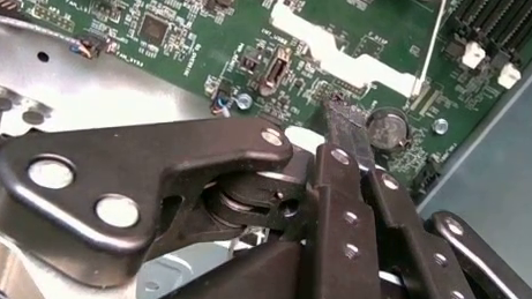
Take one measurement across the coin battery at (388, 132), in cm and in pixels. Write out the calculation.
Real size: about 2.4 cm
Opposite edges: (388, 107), (388, 151)
Apparent size = 151 - 107 = 44 px
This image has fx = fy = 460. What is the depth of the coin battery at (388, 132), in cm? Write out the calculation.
Depth = focal length * real size / apparent size = 460 * 2.4 / 44 = 25.1 cm
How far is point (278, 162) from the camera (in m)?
0.110
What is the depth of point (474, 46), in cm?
19.6
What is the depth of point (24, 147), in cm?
7.2
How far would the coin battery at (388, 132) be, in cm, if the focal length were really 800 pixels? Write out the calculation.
Depth = focal length * real size / apparent size = 800 * 2.4 / 44 = 43.6 cm
